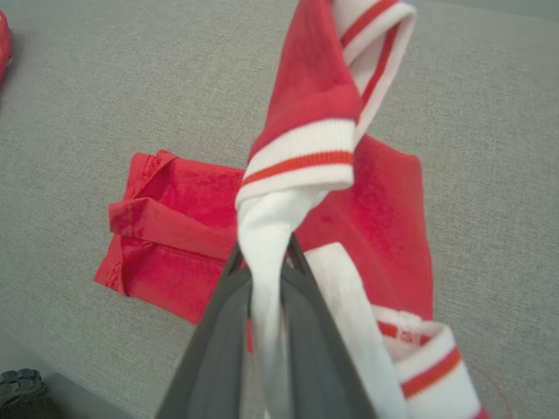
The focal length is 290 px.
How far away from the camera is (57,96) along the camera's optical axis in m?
0.30

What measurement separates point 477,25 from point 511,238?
232 mm

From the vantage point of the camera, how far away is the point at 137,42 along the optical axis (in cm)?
31.9

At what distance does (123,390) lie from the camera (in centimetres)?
22.5

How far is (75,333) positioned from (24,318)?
64 mm

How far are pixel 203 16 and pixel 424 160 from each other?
0.972 feet

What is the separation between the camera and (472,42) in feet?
0.96

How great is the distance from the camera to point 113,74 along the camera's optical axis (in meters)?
0.30

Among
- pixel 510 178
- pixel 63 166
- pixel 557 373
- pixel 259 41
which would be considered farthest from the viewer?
pixel 259 41

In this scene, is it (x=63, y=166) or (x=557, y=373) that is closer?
(x=557, y=373)

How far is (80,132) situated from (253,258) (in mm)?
296

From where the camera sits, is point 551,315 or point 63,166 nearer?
point 551,315

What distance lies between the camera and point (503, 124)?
25.3cm

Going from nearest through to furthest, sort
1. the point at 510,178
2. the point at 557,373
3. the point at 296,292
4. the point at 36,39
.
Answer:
the point at 296,292
the point at 557,373
the point at 510,178
the point at 36,39

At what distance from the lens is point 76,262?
0.795 ft

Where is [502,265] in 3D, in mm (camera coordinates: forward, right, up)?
(215, 161, -41)

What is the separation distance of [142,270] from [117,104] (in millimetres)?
185

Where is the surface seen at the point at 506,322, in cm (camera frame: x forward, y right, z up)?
(20.4, 15.6, -7.8)

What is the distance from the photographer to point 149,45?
31.6 centimetres

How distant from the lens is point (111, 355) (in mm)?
228

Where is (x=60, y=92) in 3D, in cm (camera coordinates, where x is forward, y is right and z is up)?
(30.2, -25.0, 13.5)

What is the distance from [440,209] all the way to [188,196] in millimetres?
198

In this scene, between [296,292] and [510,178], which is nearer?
[296,292]
